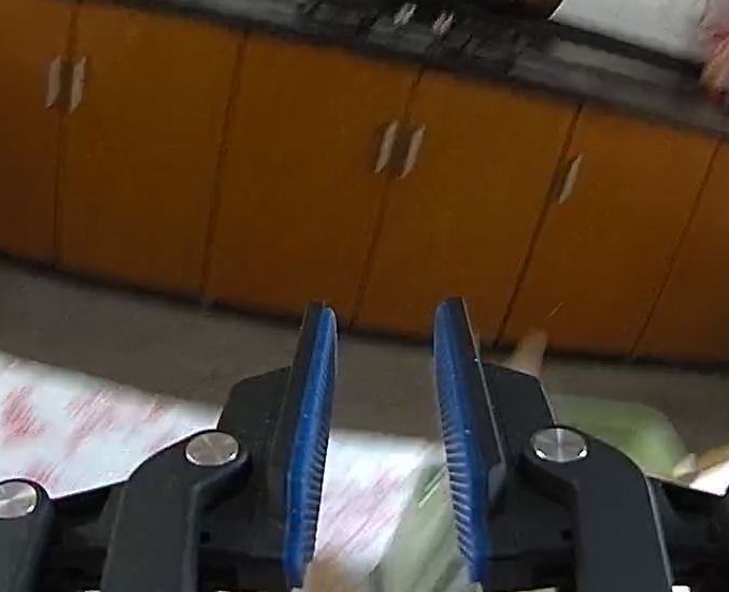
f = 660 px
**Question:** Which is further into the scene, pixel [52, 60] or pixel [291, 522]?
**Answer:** Pixel [52, 60].

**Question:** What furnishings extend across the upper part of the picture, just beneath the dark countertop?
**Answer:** They are orange-brown cabinets with pale metallic handles.

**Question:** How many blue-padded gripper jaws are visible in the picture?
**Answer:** Two jaws.

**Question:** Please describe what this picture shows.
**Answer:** A black gripper with blue-padded jaws is held open in front of a row of brown cabinets beneath a dark countertop, with a white and red patterned surface below.

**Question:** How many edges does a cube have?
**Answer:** A cube has twelve edges.

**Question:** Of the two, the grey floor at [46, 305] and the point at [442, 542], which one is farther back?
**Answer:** The grey floor.

